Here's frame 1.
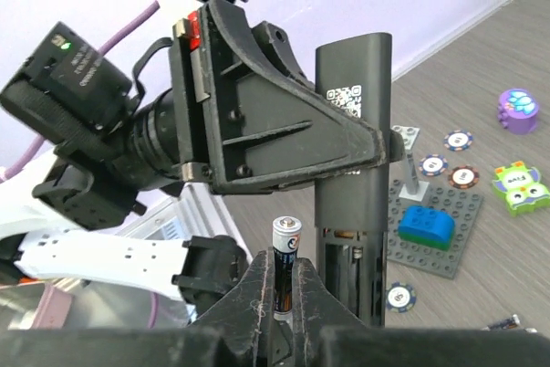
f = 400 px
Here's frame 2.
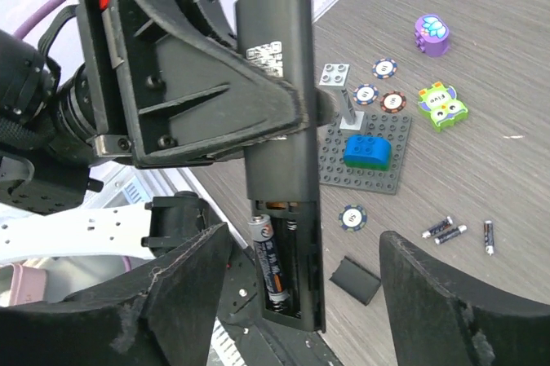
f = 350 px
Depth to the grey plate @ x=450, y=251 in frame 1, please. 19.4 inches
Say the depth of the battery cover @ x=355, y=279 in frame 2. 18.4 inches
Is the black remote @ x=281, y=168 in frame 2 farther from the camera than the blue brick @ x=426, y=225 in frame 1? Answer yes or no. no
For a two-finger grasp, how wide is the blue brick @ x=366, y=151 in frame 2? 2.5 inches
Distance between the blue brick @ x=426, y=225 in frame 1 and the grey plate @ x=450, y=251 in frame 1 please 2.0 inches
